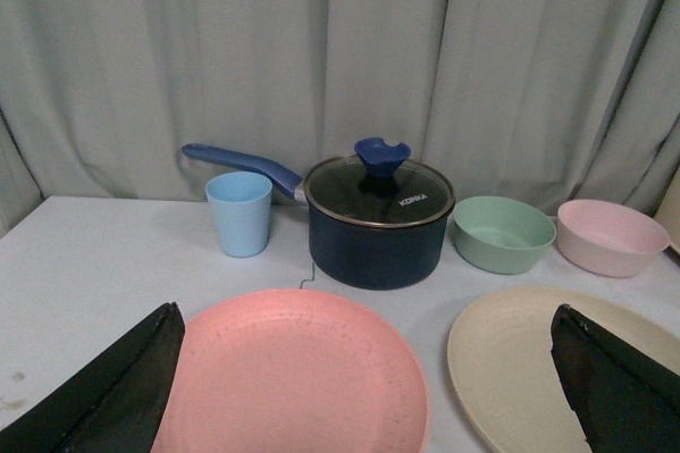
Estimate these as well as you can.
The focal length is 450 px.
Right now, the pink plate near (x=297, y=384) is 31.8 centimetres from the gripper tips.
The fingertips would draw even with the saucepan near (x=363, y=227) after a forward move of 31.4 centimetres.
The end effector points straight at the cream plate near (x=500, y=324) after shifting 17.4 centimetres to the right and 25.1 centimetres down.
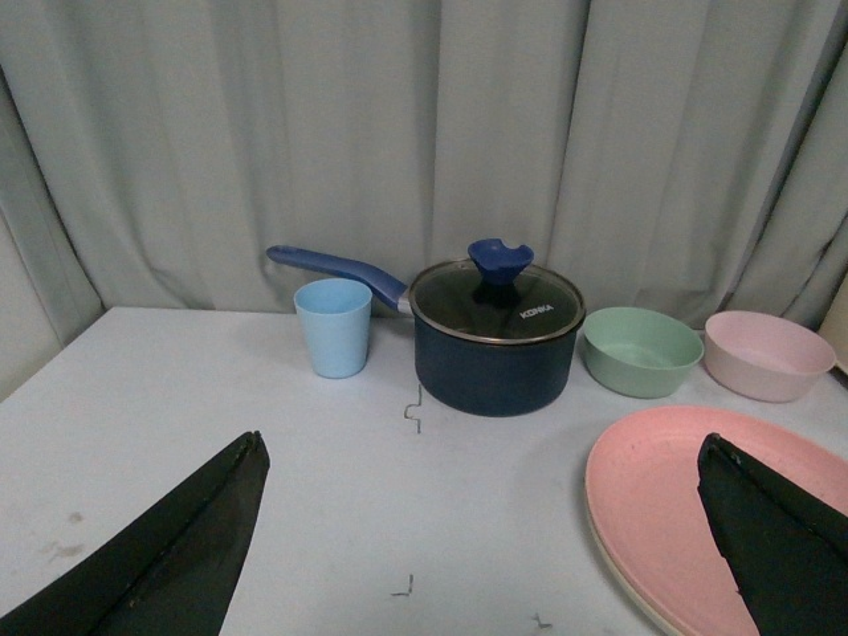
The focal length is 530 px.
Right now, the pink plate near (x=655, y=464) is 39.8 centimetres from the gripper tips.
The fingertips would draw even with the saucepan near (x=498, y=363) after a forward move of 31.0 centimetres.
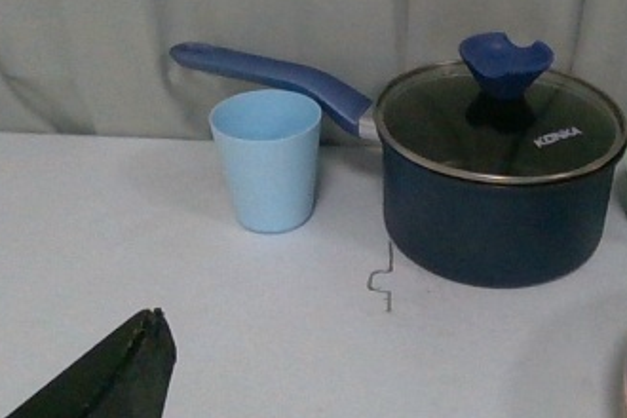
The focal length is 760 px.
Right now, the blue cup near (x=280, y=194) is 43.7 centimetres from the gripper tips.
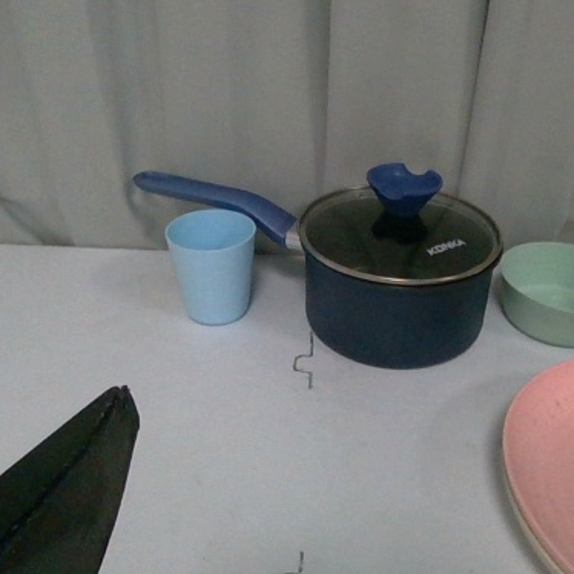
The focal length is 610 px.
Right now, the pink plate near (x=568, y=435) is 38.2 centimetres from the gripper tips.
